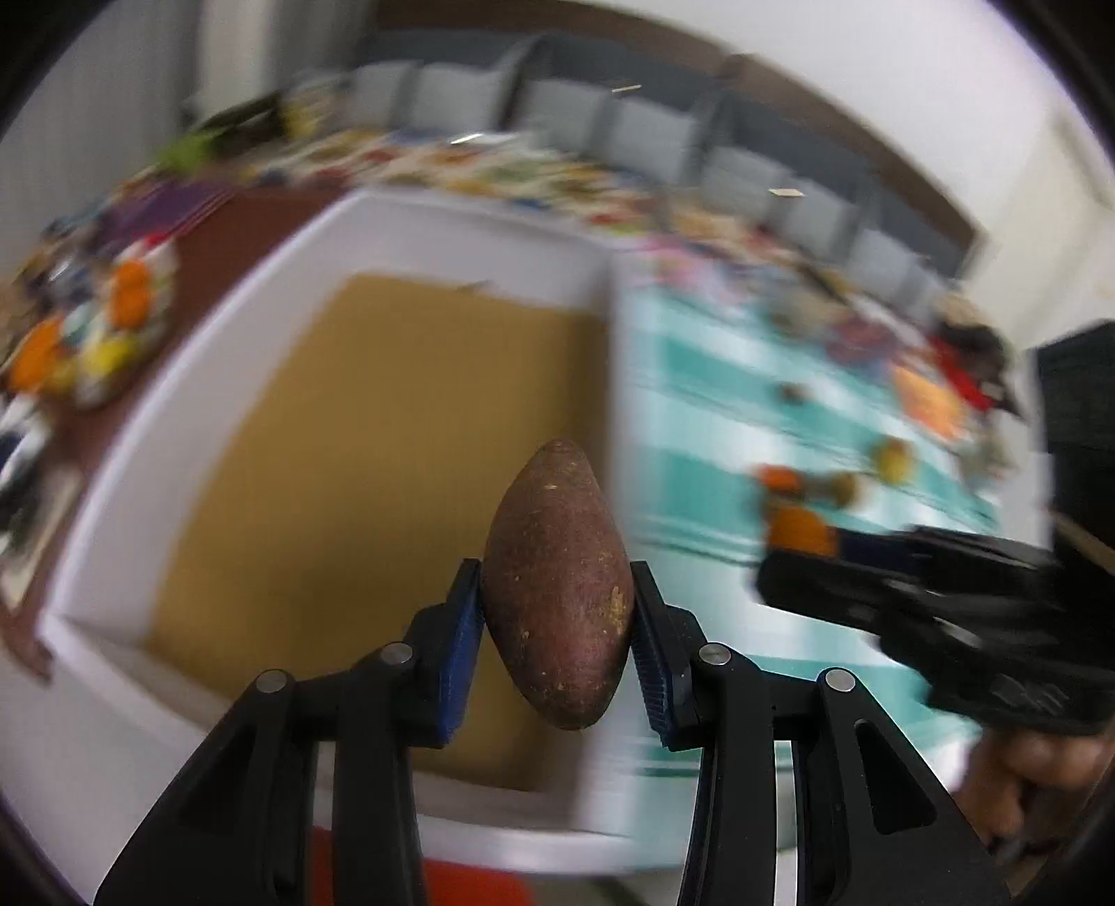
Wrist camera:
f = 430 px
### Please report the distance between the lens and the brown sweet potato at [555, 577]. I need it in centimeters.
10.1 centimeters

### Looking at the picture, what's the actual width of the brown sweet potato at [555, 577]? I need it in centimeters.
3.9 centimeters

